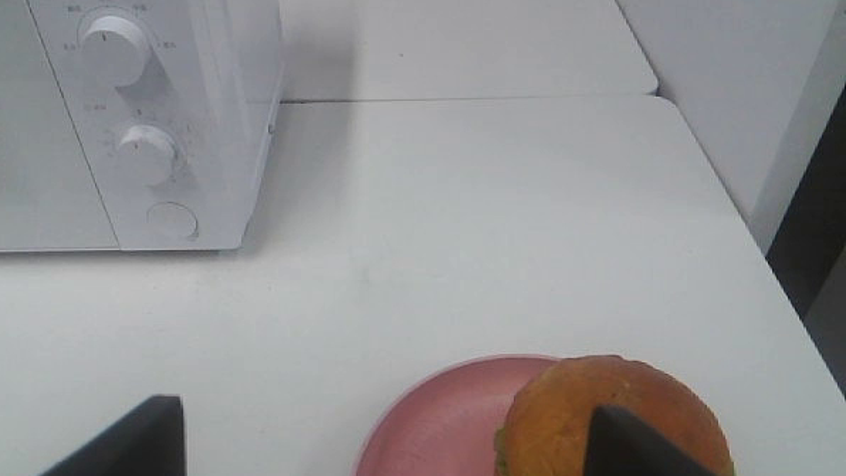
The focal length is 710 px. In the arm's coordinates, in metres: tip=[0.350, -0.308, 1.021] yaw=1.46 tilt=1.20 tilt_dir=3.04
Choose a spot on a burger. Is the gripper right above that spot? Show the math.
Burger: pixel (562, 441)
Where the gripper would land: below the image
Error right in the image ≈ 0.067 m
Error up in the image ≈ 0.091 m
Image right, in the arm's axes = (cos(yaw), sin(yaw)) = (cos(1.46), sin(1.46)) = (0.111, 0.994)
Image up, in the arm's axes = (-sin(yaw), cos(yaw)) = (-0.994, 0.111)
Move = error right * image right + error up * image up = 0.067 * (0.111, 0.994) + 0.091 * (-0.994, 0.111) = (-0.083, 0.077) m
Goal = tip + move = (0.350, -0.308) + (-0.083, 0.077) = (0.267, -0.231) m
Distance to move = sqrt((-0.083)^2 + 0.077^2) = 0.113 m
Lined up (within 0.02 m)? 0.113 >= 0.02, so no
